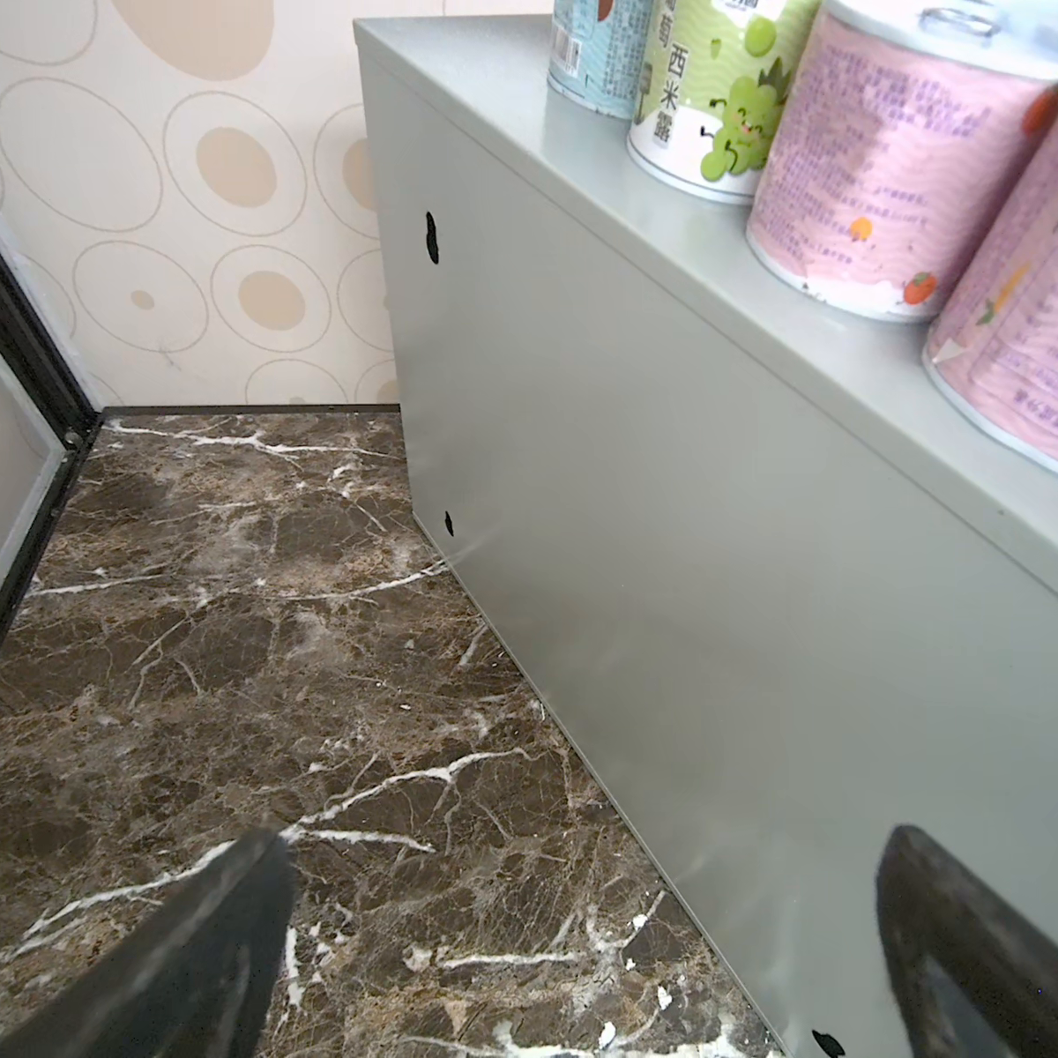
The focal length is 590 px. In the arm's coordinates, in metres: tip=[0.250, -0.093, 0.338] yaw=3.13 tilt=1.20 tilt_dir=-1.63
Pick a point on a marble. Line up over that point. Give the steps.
Marble: pixel (256, 666)
Spot straight below the gripper: (498, 1035)
Error right in the picture ~ -0.201 m
Error up in the picture ~ 0.206 m
Picture right, in the arm's axes = (cos(yaw), sin(yaw)) = (cos(3.13), sin(3.13)) = (-1.000, 0.012)
Picture up, in the arm's axes = (-sin(yaw), cos(yaw)) = (-0.012, -1.000)
Move = error right * picture right + error up * picture up = -0.201 * (-1.000, 0.012) + 0.206 * (-0.012, -1.000) = (0.199, -0.208) m
Target = tip + move = (0.250, -0.093) + (0.199, -0.208) = (0.449, -0.301) m
Length of the move = sqrt(0.199**2 + (-0.208)**2) = 0.288 m
Lined up before moving (within 0.02 m)? 0.288 >= 0.02, so no
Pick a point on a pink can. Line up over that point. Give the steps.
Pink can: pixel (926, 100)
Spot straight below the gripper: (498, 1035)
Error right in the picture ~ 0.075 m
Error up in the picture ~ 0.141 m
Picture right, in the arm's axes = (cos(yaw), sin(yaw)) = (cos(3.13), sin(3.13)) = (-1.000, 0.012)
Picture up, in the arm's axes = (-sin(yaw), cos(yaw)) = (-0.012, -1.000)
Move = error right * picture right + error up * picture up = 0.075 * (-1.000, 0.012) + 0.141 * (-0.012, -1.000) = (-0.077, -0.140) m
Target = tip + move = (0.250, -0.093) + (-0.077, -0.140) = (0.173, -0.233) m
Length of the move = sqrt((-0.077)**2 + (-0.140)**2) = 0.160 m
Lined up before moving (within 0.02 m)? 0.160 >= 0.02, so no
